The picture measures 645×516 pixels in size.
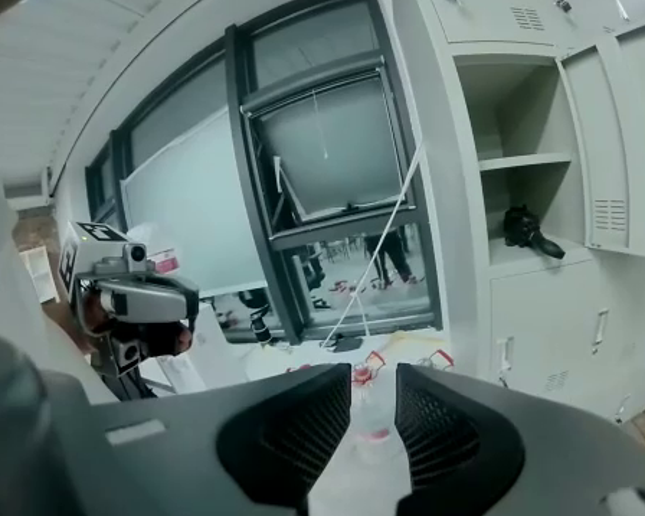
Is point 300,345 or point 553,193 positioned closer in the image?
point 553,193

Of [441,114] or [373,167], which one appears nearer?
[441,114]

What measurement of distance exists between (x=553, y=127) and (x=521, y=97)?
169 mm

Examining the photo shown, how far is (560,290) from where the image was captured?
0.28 metres

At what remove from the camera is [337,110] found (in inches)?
44.48

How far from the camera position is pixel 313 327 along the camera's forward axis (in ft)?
4.76

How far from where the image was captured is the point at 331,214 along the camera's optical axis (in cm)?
141.9

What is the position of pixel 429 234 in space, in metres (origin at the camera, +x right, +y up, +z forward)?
(0.525, 0.122, 0.982)

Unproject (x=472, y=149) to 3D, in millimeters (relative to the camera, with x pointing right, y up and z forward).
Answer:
(256, 199, 301)

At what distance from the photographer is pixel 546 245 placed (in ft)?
0.86

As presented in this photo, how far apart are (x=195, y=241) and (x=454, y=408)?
1868 mm

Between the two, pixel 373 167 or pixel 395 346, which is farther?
pixel 373 167

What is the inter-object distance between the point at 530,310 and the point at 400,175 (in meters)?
1.06

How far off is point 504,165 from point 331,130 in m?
1.09

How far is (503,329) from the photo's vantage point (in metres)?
0.34

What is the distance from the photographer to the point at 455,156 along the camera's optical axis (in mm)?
340

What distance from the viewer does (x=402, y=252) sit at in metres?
1.23

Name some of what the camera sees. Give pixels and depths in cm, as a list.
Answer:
- black folded umbrella (530, 235): 32.8 cm
